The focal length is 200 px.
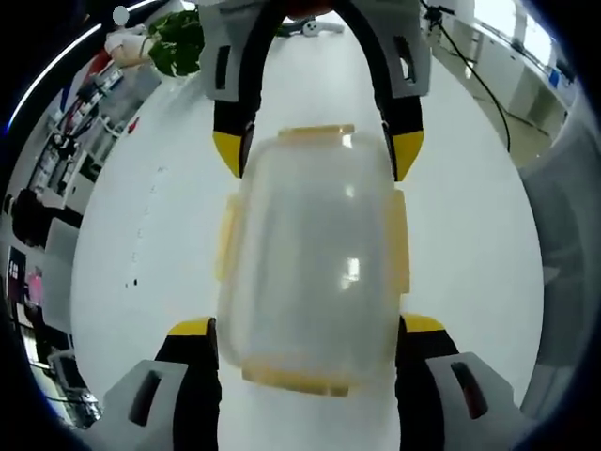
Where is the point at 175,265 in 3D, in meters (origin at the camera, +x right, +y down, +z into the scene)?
(-0.165, 0.050, 0.210)

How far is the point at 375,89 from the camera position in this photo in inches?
3.54

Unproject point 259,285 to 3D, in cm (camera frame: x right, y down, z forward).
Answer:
(-3.5, 4.4, 14.3)

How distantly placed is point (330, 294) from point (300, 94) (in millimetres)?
307

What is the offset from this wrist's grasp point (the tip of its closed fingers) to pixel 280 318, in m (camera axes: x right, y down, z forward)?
(-0.015, 0.015, 0.006)

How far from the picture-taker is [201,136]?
294 millimetres

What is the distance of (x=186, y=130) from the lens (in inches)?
12.62

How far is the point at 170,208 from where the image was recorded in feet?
0.811

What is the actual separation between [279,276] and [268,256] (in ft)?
0.061

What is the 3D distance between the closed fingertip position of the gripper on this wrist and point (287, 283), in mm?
19

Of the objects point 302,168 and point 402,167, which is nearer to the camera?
point 402,167

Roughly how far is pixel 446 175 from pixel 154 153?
0.528m

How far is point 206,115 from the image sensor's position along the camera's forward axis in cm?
32.3

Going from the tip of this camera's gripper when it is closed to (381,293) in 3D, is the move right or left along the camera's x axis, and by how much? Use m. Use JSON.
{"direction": "right", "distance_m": 0.054}

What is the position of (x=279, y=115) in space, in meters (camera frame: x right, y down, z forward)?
(-0.040, -0.168, 0.268)

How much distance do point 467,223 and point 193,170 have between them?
36.7 cm

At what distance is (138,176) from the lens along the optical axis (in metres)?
0.313

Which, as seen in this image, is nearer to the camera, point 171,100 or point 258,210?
point 258,210

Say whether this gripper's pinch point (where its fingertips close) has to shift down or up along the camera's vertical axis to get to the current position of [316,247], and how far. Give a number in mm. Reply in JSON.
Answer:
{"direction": "up", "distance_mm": 35}

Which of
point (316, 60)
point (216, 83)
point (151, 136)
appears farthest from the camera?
point (151, 136)

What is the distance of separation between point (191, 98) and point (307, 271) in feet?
1.810

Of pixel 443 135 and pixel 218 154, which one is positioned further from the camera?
pixel 218 154

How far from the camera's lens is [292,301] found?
132 millimetres

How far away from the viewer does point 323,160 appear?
163mm

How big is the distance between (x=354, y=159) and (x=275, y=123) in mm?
163

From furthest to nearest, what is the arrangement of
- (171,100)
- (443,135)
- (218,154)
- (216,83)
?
(171,100) → (218,154) → (443,135) → (216,83)

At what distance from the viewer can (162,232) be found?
234 mm
